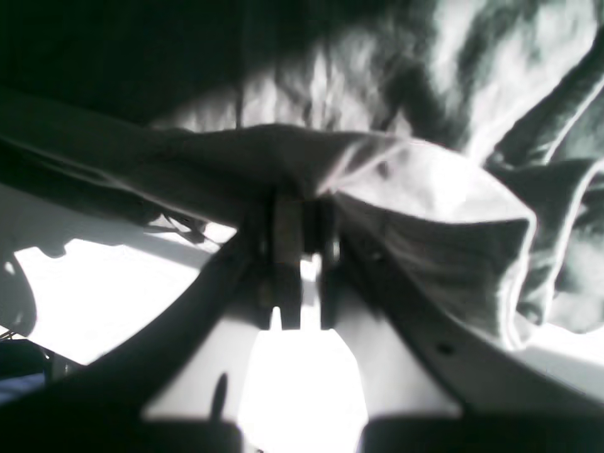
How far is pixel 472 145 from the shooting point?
14.3 centimetres

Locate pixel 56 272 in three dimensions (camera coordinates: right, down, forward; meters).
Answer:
(-0.237, 0.044, 0.333)

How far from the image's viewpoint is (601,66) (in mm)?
130

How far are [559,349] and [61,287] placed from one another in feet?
1.273

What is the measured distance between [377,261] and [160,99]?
0.217m

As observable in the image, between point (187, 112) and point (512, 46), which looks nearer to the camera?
point (512, 46)

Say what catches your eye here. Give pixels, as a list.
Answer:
- T-shirt (341, 163)

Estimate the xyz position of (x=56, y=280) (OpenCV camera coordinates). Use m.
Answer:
(-0.237, 0.052, 0.334)

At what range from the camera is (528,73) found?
0.431 ft

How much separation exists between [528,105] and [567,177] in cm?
3.2

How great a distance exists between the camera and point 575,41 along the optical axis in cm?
12.9

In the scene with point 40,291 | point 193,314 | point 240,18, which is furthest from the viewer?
point 40,291

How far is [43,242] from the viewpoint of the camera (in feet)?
1.113

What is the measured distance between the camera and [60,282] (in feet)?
1.086

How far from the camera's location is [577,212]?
133mm

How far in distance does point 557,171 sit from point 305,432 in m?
0.197

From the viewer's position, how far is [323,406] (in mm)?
204

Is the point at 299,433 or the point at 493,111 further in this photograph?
the point at 299,433
